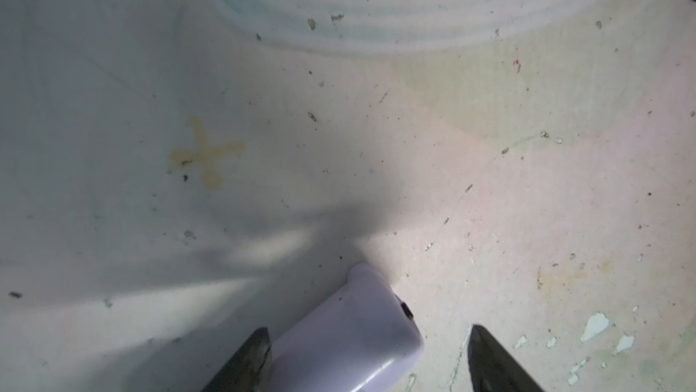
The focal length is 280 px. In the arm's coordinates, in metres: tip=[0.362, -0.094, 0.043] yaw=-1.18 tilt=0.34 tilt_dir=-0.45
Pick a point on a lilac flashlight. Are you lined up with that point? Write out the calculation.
Lilac flashlight: pixel (346, 341)
Spot straight below the gripper: (369, 330)
Error right in the image ≈ -0.007 m
Error up in the image ≈ -0.002 m
Image right, in the arm's axes = (cos(yaw), sin(yaw)) = (cos(-1.18), sin(-1.18)) = (0.381, -0.925)
Image up, in the arm's axes = (-sin(yaw), cos(yaw)) = (0.925, 0.381)
Move = error right · image right + error up · image up = -0.007 · (0.381, -0.925) + (-0.002) · (0.925, 0.381) = (-0.005, 0.006) m
Target = tip + move = (0.362, -0.094) + (-0.005, 0.006) = (0.357, -0.088) m
Length of the move = √((-0.005)² + 0.006²) = 0.008 m
Lined up (within 0.02 m)? 0.008 < 0.02, so yes
